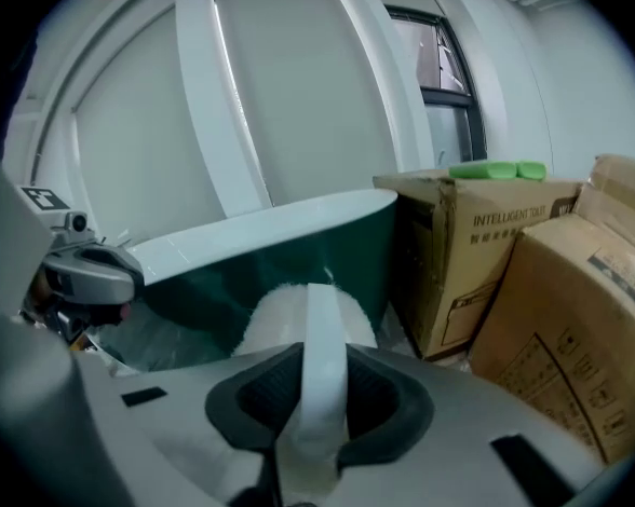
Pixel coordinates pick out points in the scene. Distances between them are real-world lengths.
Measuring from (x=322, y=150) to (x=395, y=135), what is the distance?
41.8 cm

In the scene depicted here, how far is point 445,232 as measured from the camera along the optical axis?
8.48 inches

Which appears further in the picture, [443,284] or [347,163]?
[347,163]

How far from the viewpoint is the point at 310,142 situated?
78.4 cm

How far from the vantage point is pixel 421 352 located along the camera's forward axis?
0.39 meters

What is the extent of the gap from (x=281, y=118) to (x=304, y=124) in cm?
12.6

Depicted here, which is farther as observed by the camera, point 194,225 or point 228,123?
point 194,225

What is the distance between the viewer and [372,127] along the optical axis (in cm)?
74.8

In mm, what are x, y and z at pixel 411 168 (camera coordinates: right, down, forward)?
(491, -451, 730)

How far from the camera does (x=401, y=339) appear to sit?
19.59 inches

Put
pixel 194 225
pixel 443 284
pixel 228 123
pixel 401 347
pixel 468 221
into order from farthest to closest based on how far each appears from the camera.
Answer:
pixel 194 225
pixel 228 123
pixel 401 347
pixel 443 284
pixel 468 221

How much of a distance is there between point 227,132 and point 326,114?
0.51m

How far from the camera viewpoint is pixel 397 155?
2.613ft

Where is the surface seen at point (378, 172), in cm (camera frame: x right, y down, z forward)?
(35.0, -47.7, 85.9)

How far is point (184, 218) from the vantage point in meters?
0.87

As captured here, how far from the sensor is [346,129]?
2.483 feet

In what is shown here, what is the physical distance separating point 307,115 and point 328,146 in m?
0.20

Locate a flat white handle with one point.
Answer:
(326, 369)
